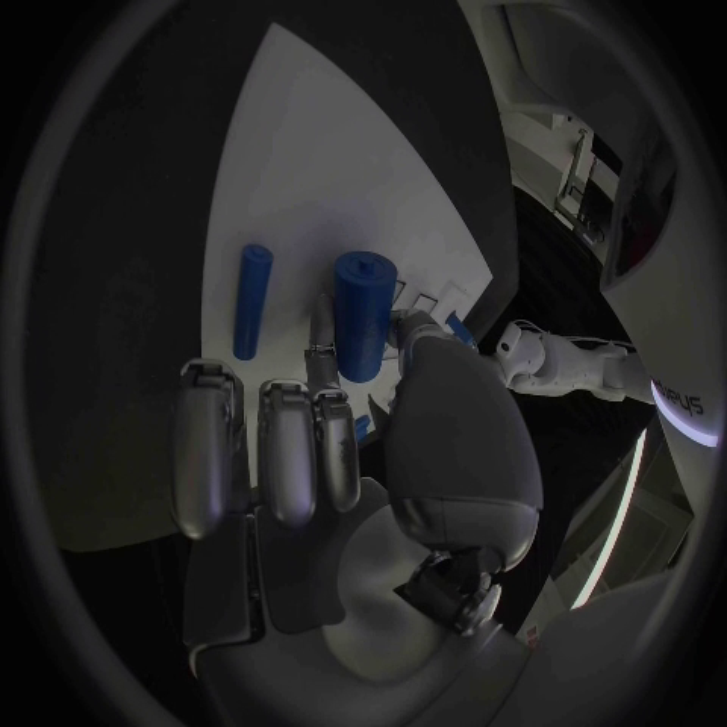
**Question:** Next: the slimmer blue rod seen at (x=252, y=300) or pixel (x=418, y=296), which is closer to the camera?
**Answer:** The slimmer blue rod seen at (x=252, y=300) is nearer.

